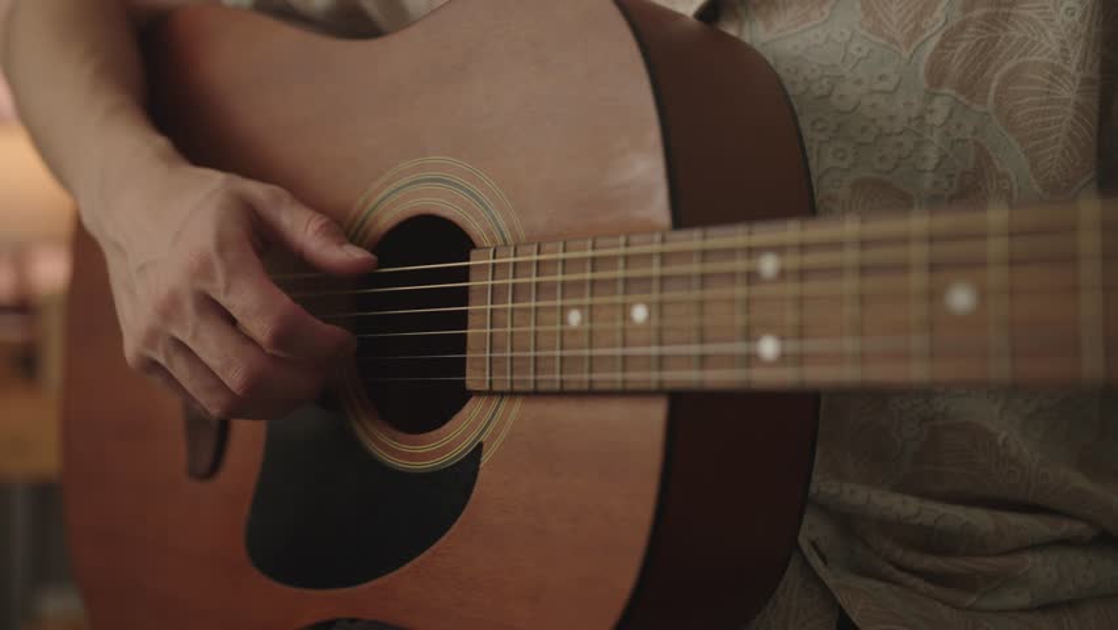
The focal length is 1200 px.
* **depth at the pickguard:** 60.0 cm
* **depth at the guitar neck:** 41.6 cm
* **depth at the dark sound hole interior:** 56.3 cm
* **depth at the guitar string @ (736, 265):** 43.2 cm
* **depth at the point at (780, 126):** 51.8 cm
* **depth at the point at (505, 410):** 50.7 cm
* **relative depth the point at (965, 158) wrt the point at (652, 134):** 8.3 cm
* **d(the guitar neck @ (807, 306), the guitar string @ (736, 265)):** 3.1 cm
